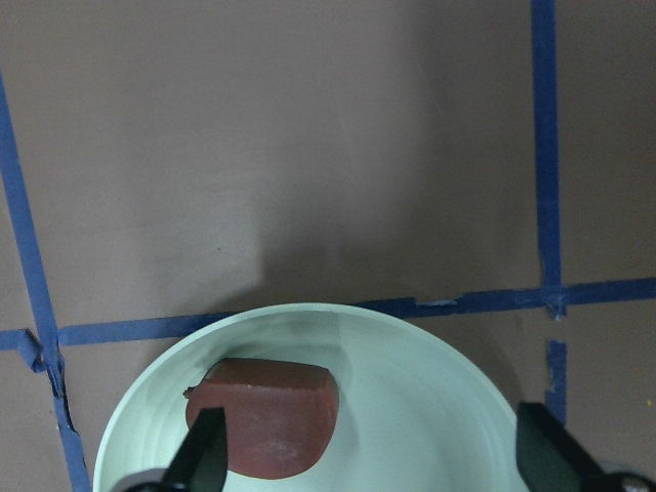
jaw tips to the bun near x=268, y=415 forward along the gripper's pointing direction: 3 cm
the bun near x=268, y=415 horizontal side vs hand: Left
